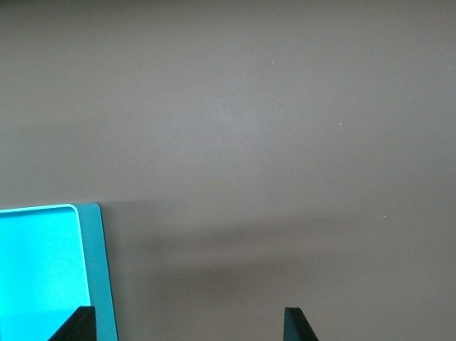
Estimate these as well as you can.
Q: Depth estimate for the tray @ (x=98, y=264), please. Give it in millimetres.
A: The depth of the tray @ (x=98, y=264) is 524 millimetres.
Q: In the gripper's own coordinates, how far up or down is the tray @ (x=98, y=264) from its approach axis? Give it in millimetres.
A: The up/down offset of the tray @ (x=98, y=264) from the tool axis, in gripper coordinates, is 87 millimetres down.
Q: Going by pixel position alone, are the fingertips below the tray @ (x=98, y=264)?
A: Yep.
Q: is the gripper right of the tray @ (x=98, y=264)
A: Yep
